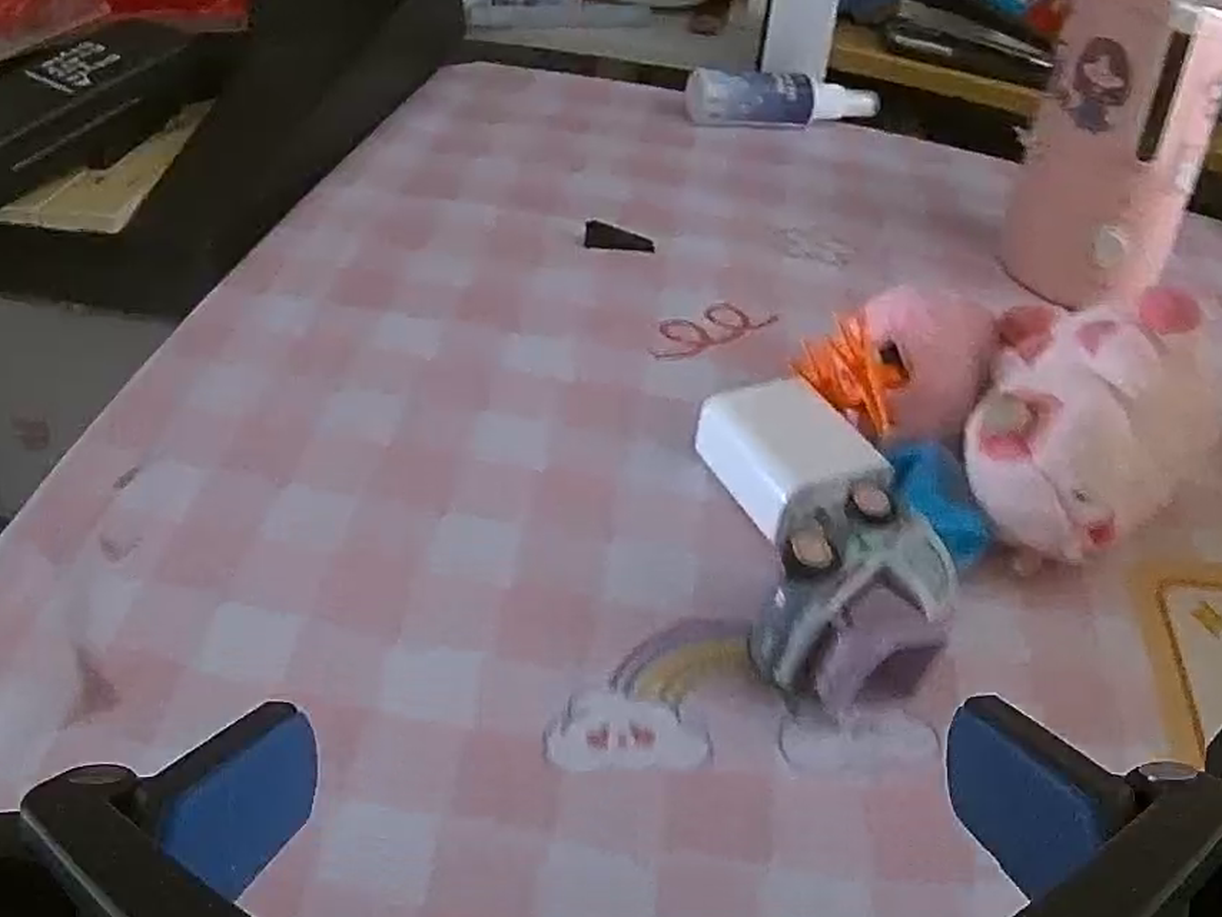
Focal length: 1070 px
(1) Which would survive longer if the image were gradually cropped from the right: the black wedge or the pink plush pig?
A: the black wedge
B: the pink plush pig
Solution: A
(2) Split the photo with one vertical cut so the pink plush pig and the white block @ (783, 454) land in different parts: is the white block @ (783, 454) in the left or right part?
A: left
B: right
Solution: A
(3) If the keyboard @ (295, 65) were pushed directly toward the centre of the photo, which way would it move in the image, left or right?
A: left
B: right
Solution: B
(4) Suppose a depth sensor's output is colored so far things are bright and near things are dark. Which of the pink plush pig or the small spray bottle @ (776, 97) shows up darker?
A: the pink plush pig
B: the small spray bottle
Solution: A
